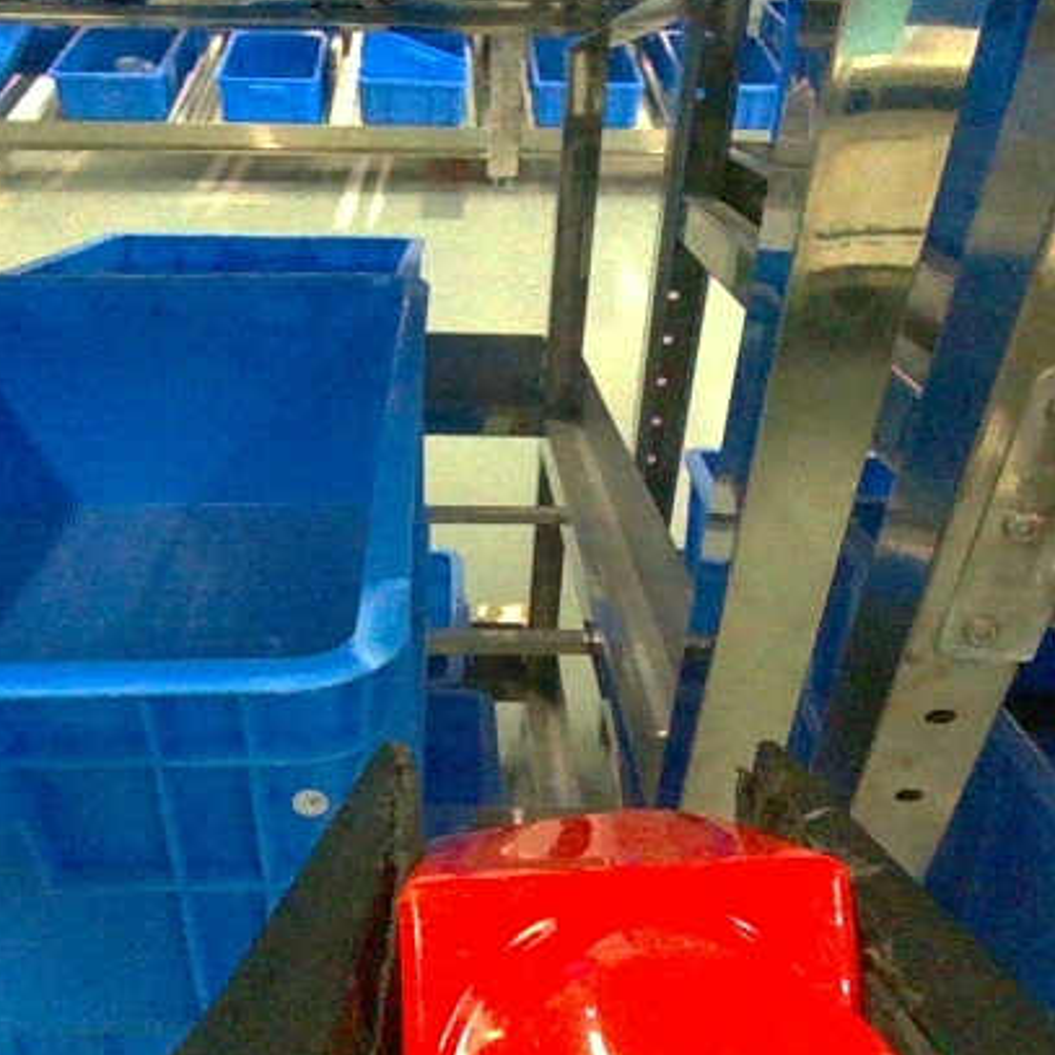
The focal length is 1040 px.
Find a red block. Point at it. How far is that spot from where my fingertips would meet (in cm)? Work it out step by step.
Where the fingertips would meet: pixel (561, 764), depth ~ 10.1 cm
Red block: pixel (626, 983), depth ~ 6.5 cm
Ahead = object depth - fingertip depth = 6.5 - 10.1 = -3.6 cm
Right of the fingertips ~ 0.1 cm
Down from the fingertips ~ 0.6 cm
Distance = sqrt(ahead**2 + right**2 + down**2) = sqrt((-3.6)**2 + 0.1**2 + 0.6**2) = 3.7 cm
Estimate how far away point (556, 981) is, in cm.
6.8
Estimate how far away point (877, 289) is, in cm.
28.6
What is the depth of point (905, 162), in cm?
26.6
